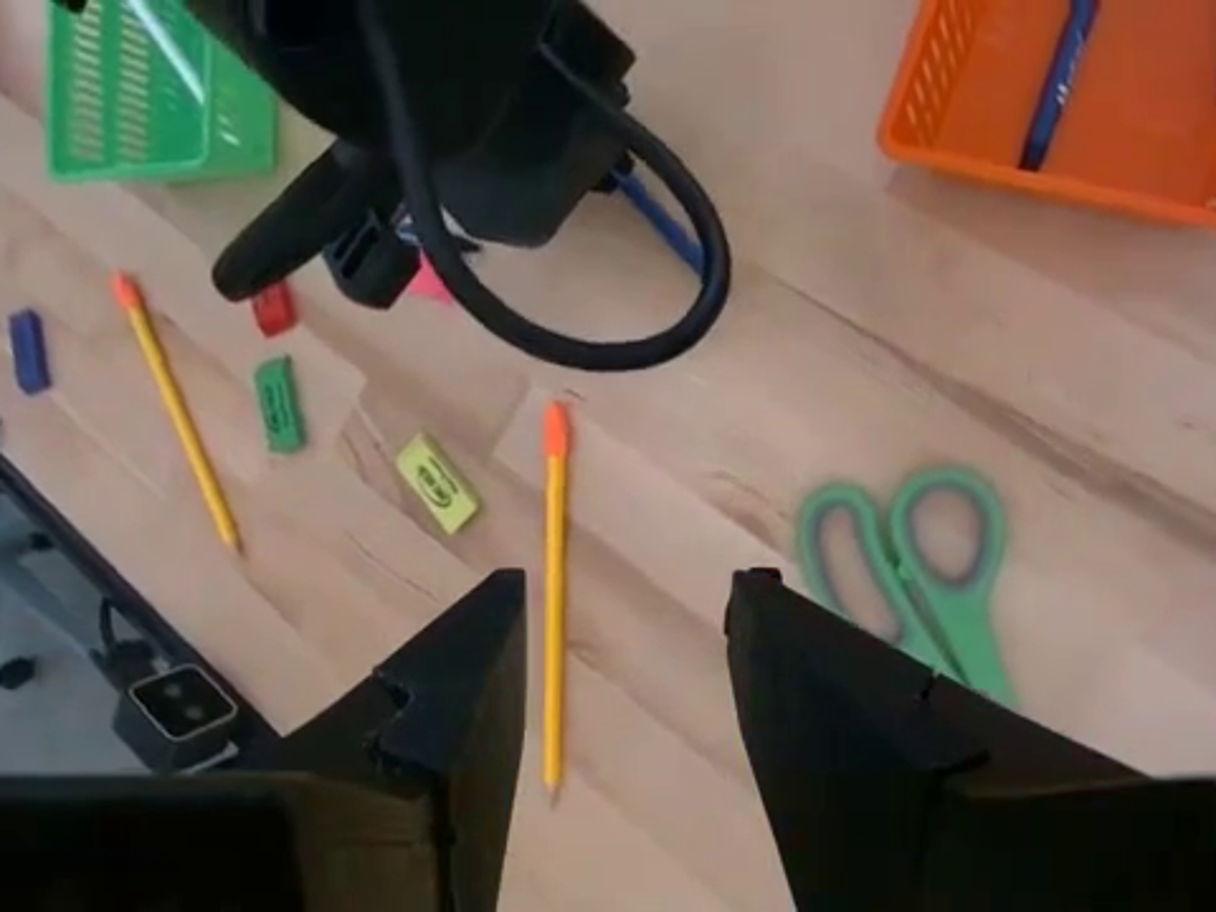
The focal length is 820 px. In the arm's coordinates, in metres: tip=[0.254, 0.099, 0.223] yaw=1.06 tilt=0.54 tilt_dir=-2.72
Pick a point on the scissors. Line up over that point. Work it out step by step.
Scissors: at (938, 604)
Spot straight below the gripper: (848, 486)
Offset right in the picture: about 0.034 m
Offset up in the picture: about -0.042 m
Picture right, in the arm's axes = (cos(yaw), sin(yaw)) = (cos(1.06), sin(1.06)) = (0.489, 0.872)
Picture up, in the arm's axes = (-sin(yaw), cos(yaw)) = (-0.872, 0.489)
Move = offset right * picture right + offset up * picture up = 0.034 * (0.489, 0.872) + (-0.042) * (-0.872, 0.489) = (0.053, 0.009) m
Target = tip + move = (0.254, 0.099) + (0.053, 0.009) = (0.307, 0.108) m
Distance to move = sqrt(0.053^2 + 0.009^2) = 0.054 m
Already lined up (within 0.02 m)? 0.054 >= 0.02, so no
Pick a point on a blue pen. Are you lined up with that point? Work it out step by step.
Blue pen: at (1039, 138)
Spot straight below the gripper: (848, 486)
Offset right in the picture: about 0.063 m
Offset up in the picture: about 0.125 m
Picture right, in the arm's axes = (cos(yaw), sin(yaw)) = (cos(1.06), sin(1.06)) = (0.489, 0.872)
Picture up, in the arm's axes = (-sin(yaw), cos(yaw)) = (-0.872, 0.489)
Move = offset right * picture right + offset up * picture up = 0.063 * (0.489, 0.872) + 0.125 * (-0.872, 0.489) = (-0.078, 0.116) m
Target = tip + move = (0.254, 0.099) + (-0.078, 0.116) = (0.176, 0.215) m
Distance to move = sqrt((-0.078)^2 + 0.116^2) = 0.140 m
Lined up (within 0.02 m)? 0.140 >= 0.02, so no
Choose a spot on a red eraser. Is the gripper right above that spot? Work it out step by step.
Red eraser: at (279, 325)
Spot straight below the gripper: (848, 486)
Offset right in the picture: about -0.283 m
Offset up in the picture: about 0.075 m
Picture right, in the arm's axes = (cos(yaw), sin(yaw)) = (cos(1.06), sin(1.06)) = (0.489, 0.872)
Picture up, in the arm's axes = (-sin(yaw), cos(yaw)) = (-0.872, 0.489)
Move = offset right * picture right + offset up * picture up = -0.283 * (0.489, 0.872) + 0.075 * (-0.872, 0.489) = (-0.204, -0.210) m
Target = tip + move = (0.254, 0.099) + (-0.204, -0.210) = (0.050, -0.111) m
Distance to move = sqrt((-0.204)^2 + (-0.210)^2) = 0.293 m
Lined up (within 0.02 m)? 0.293 >= 0.02, so no
